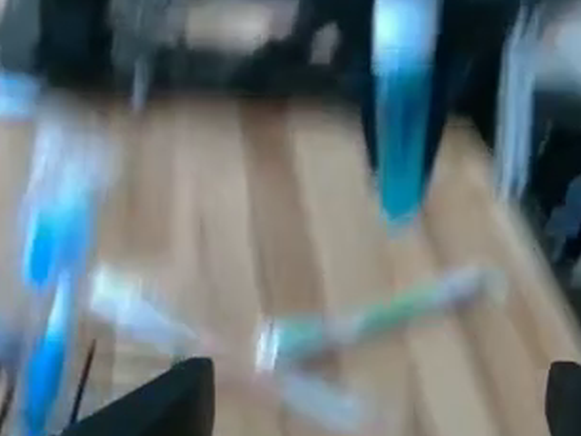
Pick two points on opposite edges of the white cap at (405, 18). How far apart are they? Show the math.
Real size ≈ 2.5 cm
Opposite edges: (373, 17), (438, 20)
Size in pixels = √((438 - 373)² + (20 - 17)²) = 65 px
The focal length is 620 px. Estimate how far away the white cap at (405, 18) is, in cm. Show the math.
Distance = focal length × real size / size in pixels = 620 × 2.5 / 65 = 23.8 cm
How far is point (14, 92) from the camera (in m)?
0.479
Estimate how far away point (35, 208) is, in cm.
40.9
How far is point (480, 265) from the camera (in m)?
0.468
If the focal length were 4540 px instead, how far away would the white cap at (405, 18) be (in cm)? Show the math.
Distance = focal length × real size / size in pixels = 4540 × 2.5 / 65 = 174.6 cm
